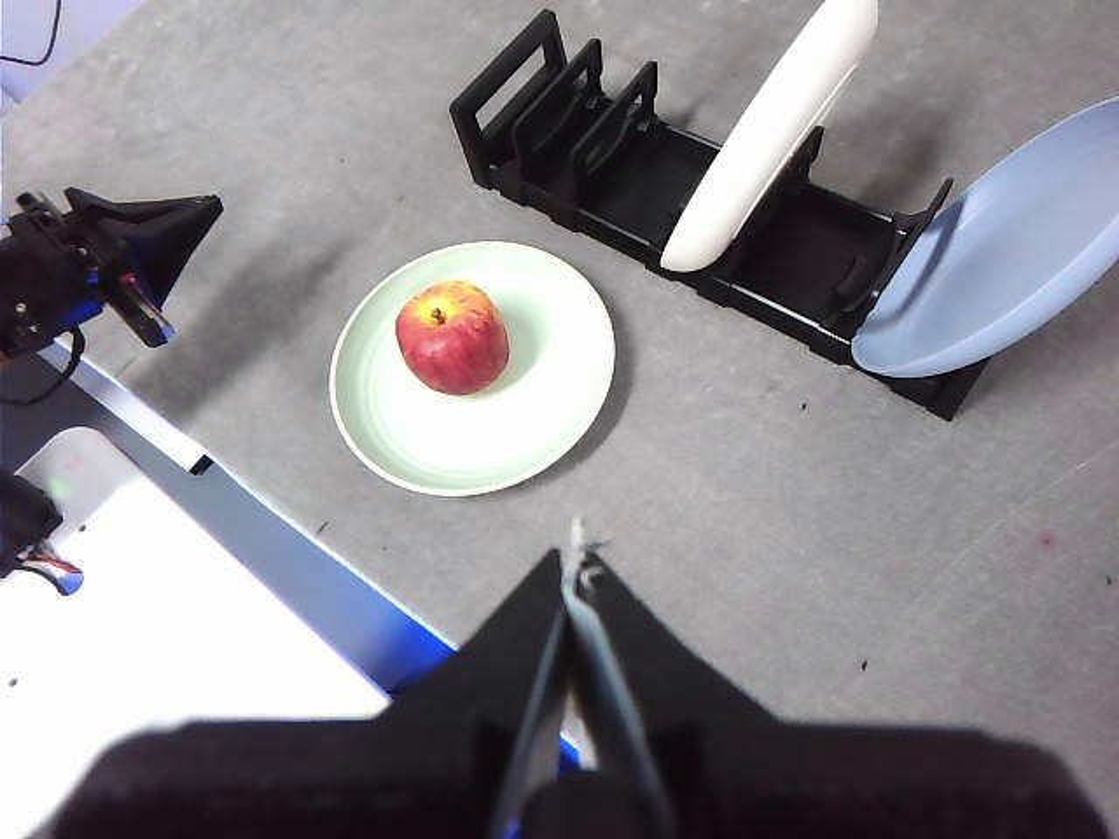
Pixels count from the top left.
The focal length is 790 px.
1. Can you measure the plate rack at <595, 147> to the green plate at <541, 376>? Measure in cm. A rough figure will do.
approx 18 cm
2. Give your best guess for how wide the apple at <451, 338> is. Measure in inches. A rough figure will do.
Just about 3 in.
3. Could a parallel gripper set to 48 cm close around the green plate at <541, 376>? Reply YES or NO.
YES
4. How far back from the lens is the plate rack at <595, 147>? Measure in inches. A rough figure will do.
Depth: 23 in.
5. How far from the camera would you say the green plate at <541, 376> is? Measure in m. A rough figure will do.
Roughly 0.55 m.
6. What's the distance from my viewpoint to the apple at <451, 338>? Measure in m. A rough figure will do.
Looks like 0.50 m.
